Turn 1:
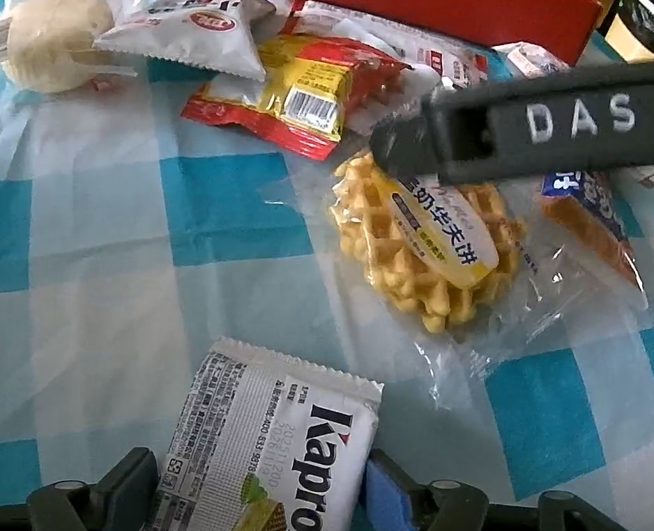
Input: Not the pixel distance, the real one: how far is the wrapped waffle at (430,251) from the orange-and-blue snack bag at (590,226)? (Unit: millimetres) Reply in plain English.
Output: ~96 mm
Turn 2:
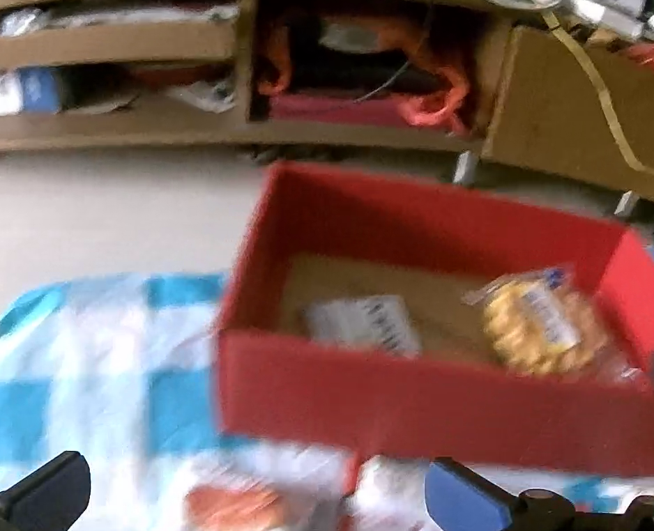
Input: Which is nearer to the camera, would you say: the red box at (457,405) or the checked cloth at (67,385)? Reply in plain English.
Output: It looks like the red box is nearer.
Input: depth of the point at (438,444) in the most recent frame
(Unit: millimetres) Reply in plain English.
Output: Depth: 243 mm.
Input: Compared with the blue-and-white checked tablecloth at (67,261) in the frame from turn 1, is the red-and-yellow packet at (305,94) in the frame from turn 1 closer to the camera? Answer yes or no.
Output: No
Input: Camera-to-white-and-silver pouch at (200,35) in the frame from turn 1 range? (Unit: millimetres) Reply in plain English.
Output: The white-and-silver pouch at (200,35) in the frame from turn 1 sits about 214 mm away.
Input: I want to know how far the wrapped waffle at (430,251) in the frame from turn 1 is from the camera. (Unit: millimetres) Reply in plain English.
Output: About 190 mm from the camera.
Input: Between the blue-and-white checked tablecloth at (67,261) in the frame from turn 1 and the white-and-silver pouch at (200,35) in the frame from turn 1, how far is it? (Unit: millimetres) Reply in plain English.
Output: Somewhere around 116 mm.
